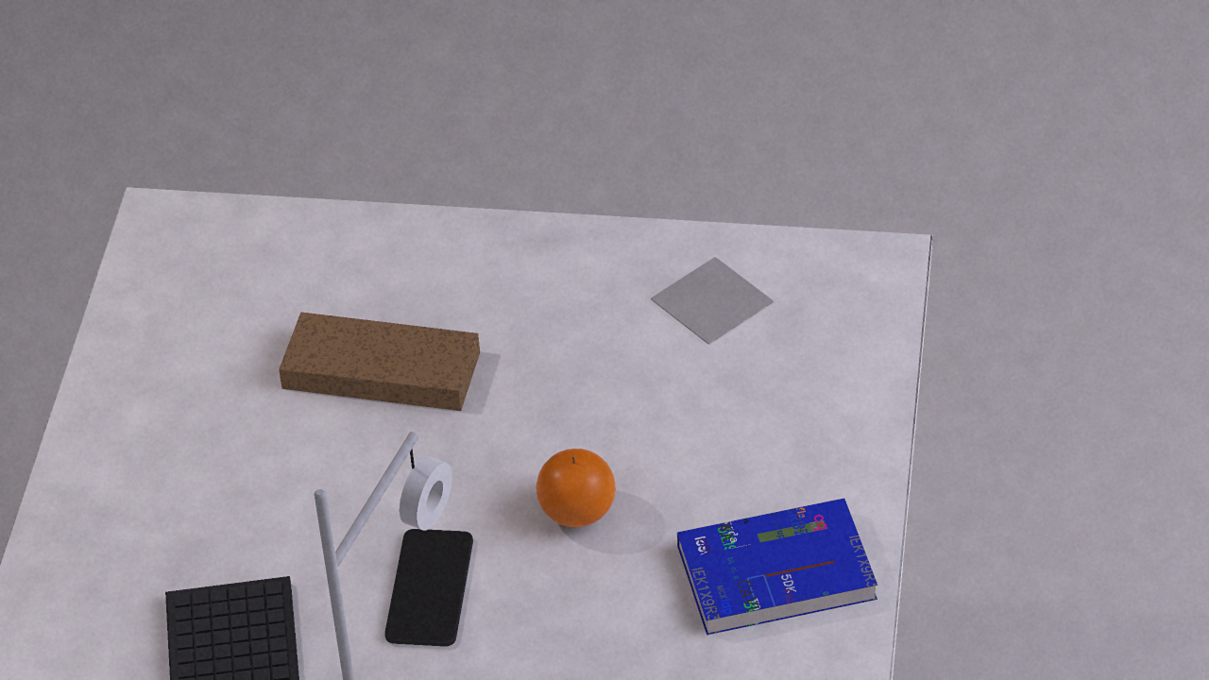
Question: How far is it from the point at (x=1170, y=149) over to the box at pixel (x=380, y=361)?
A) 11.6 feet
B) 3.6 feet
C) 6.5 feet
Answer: C) 6.5 feet

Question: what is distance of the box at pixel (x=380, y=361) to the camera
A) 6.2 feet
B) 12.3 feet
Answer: B) 12.3 feet

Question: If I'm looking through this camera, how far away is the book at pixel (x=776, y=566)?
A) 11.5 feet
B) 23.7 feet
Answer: A) 11.5 feet

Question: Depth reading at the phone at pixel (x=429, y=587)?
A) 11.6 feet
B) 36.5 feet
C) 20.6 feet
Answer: A) 11.6 feet

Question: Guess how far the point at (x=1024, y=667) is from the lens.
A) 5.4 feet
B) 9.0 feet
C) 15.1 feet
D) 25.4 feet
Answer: C) 15.1 feet

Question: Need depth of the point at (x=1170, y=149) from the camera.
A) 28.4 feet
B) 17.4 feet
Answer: B) 17.4 feet

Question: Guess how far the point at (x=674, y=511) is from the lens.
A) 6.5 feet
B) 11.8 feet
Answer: B) 11.8 feet

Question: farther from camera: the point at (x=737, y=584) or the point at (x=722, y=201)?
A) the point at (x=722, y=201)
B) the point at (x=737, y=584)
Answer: A) the point at (x=722, y=201)

